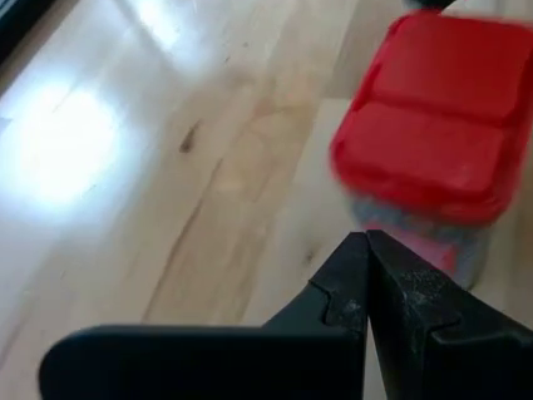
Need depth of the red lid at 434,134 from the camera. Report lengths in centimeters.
Roughly 10.2 centimeters.
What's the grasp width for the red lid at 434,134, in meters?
Just about 0.045 meters.
